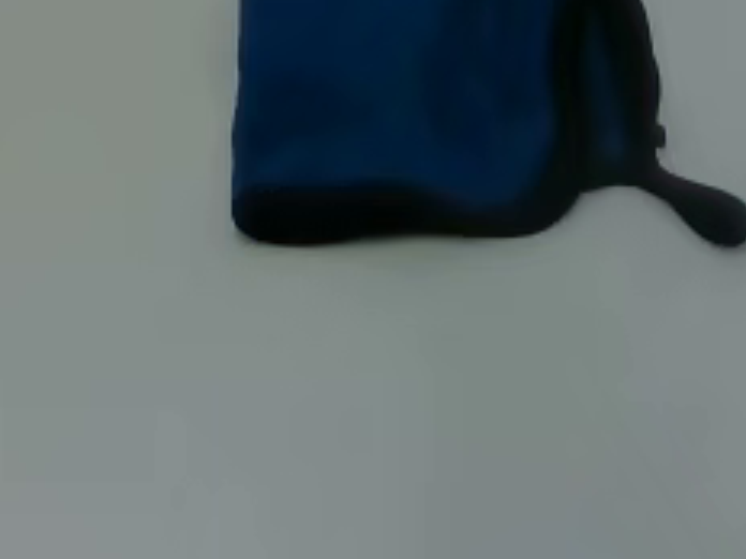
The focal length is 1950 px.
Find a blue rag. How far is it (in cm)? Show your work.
Pixel: (429, 88)
Edge pixels: (239, 85), (657, 88)
Size in the image = √((657 - 239)² + (88 - 85)²) = 418 px
True size ≈ 12.4 cm
Depth = focal length · true size / size in the image = 1950 · 12.4 / 418 = 57.8 cm
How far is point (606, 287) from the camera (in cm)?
55.2
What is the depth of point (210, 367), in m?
0.55
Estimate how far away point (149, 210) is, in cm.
57.7
